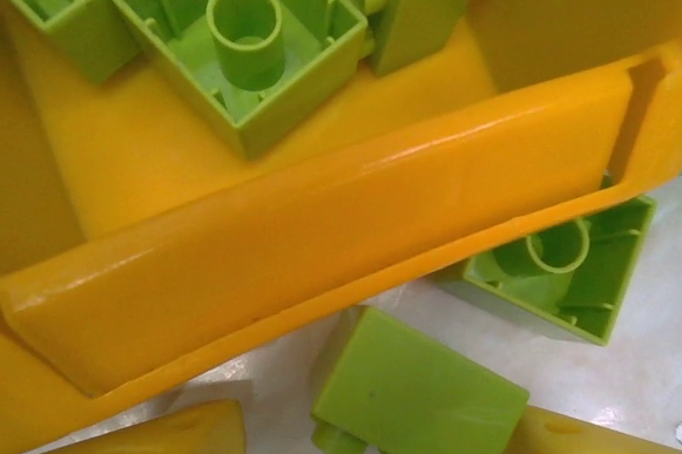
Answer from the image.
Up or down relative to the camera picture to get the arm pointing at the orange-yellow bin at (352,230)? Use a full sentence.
To face the orange-yellow bin at (352,230) head-on, the arm should shift in its camera frame up.
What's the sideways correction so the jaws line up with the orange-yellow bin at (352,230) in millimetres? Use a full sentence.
To be in line with the orange-yellow bin at (352,230), the fingertips should slide 3 millimeters left.
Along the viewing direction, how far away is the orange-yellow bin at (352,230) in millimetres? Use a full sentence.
The z-distance from the camera to the orange-yellow bin at (352,230) is 64 millimeters.
